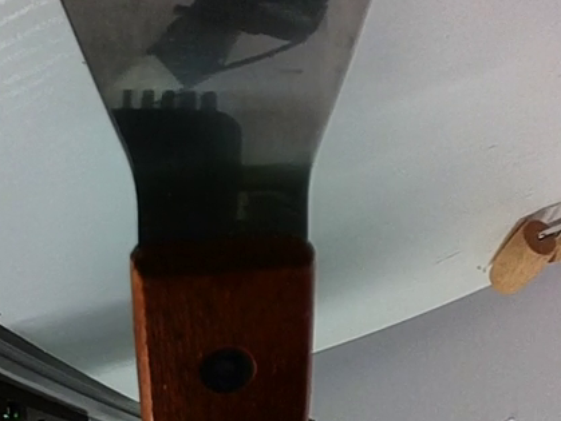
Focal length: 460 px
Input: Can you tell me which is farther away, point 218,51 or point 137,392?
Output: Point 137,392.
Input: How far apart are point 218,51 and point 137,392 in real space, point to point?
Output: Roughly 320 millimeters.
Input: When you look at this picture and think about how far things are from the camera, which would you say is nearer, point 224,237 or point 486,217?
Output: Point 224,237.
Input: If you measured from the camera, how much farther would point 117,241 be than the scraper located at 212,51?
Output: Roughly 107 millimeters.
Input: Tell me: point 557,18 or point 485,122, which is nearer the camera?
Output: Point 557,18.
